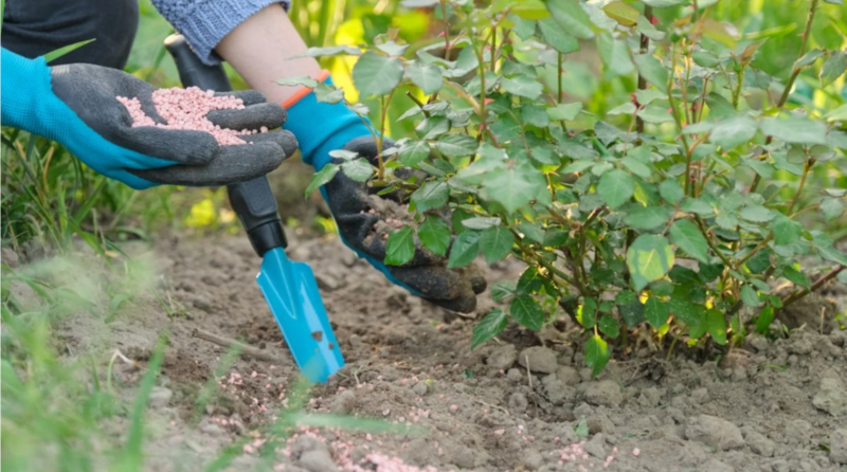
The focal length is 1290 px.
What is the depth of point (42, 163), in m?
1.098
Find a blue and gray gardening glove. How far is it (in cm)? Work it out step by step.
Pixel: (357, 205)
Opposite edges: (293, 104), (461, 311)
Size in the image = √((461 - 293)² + (311 - 104)²) = 267 px
Actual size ≈ 20.9 cm
Depth = focal length × actual size / size in the image = 1290 × 20.9 / 267 = 101.0 cm
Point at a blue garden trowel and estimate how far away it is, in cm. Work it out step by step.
Pixel: (270, 244)
Opposite edges: (178, 35), (324, 381)
Size in the image = √((324 - 178)² + (381 - 35)²) = 376 px
Actual size ≈ 30.3 cm
Depth = focal length × actual size / size in the image = 1290 × 30.3 / 376 = 104.0 cm
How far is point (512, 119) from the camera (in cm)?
85.2
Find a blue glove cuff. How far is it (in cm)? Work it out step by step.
Pixel: (323, 128)
Opposite edges: (283, 126), (370, 131)
Size in the image = √((370 - 283)² + (131 - 126)²) = 87 px
Actual size ≈ 7.0 cm
Depth = focal length × actual size / size in the image = 1290 × 7.0 / 87 = 103.8 cm
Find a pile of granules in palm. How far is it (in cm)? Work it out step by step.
Pixel: (188, 112)
Opposite edges: (118, 100), (267, 129)
Size in the image = √((267 - 118)² + (129 - 100)²) = 152 px
Actual size ≈ 11.2 cm
Depth = focal length × actual size / size in the image = 1290 × 11.2 / 152 = 95.1 cm
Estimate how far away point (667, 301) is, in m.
0.903
